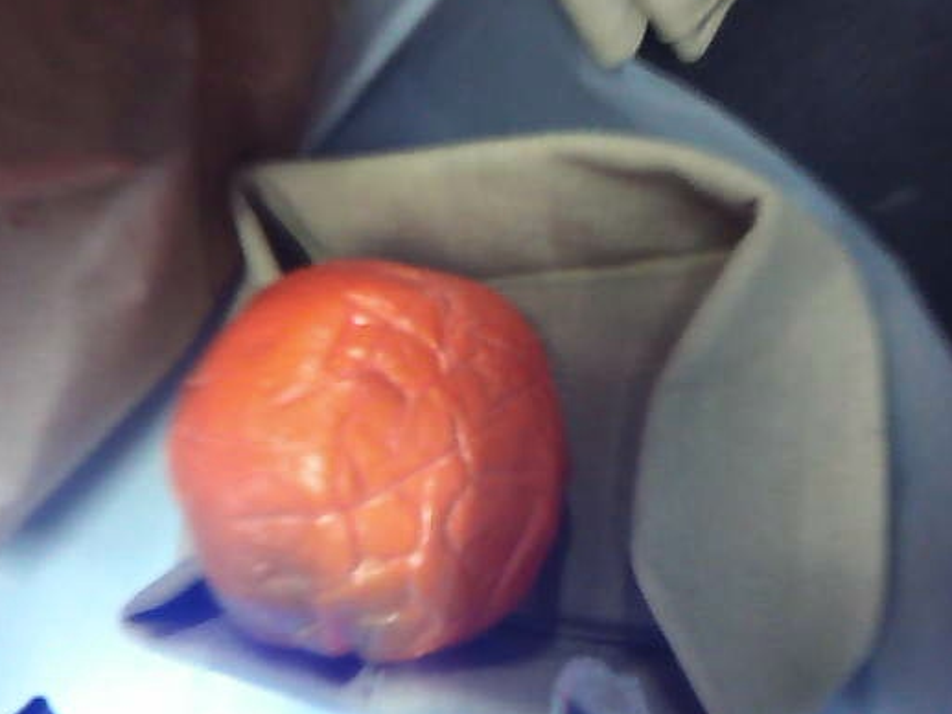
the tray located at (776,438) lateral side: right
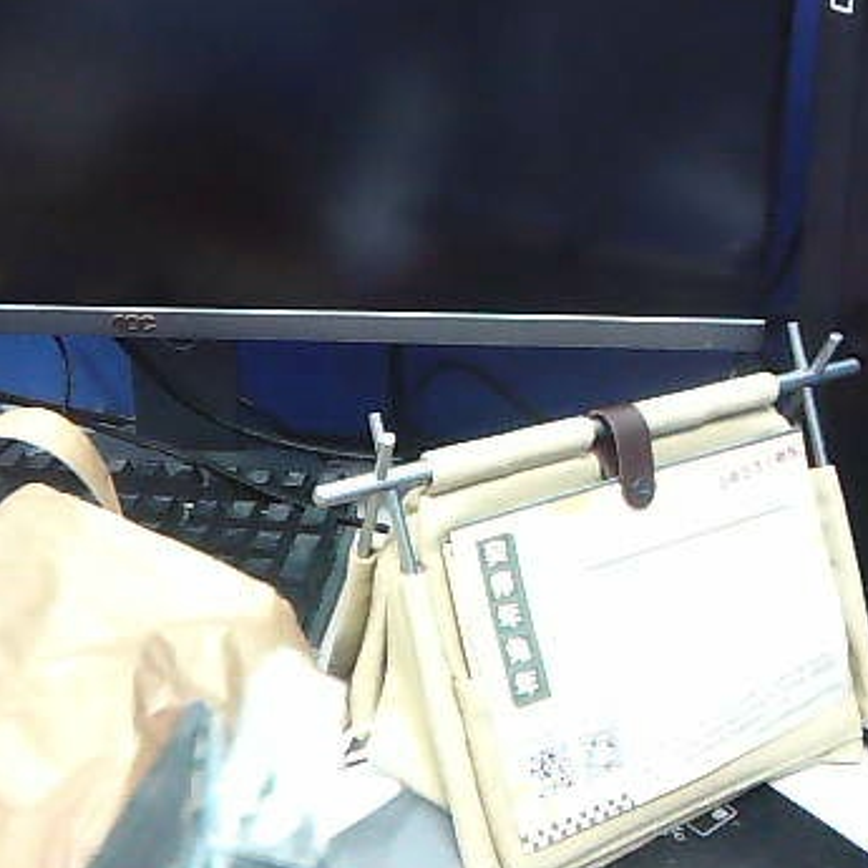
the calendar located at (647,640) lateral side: right
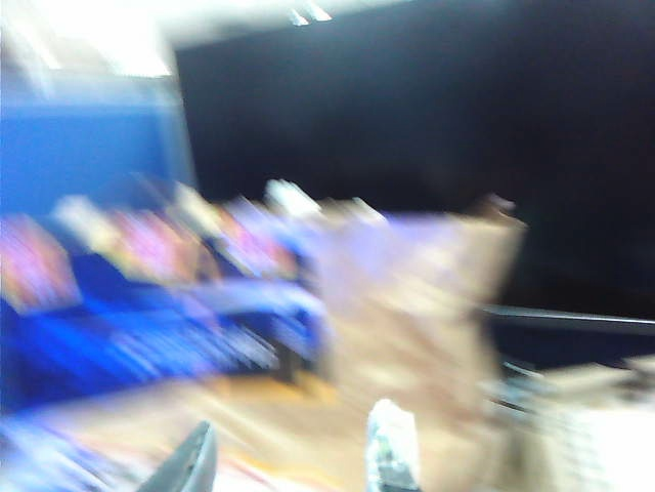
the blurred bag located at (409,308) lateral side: right
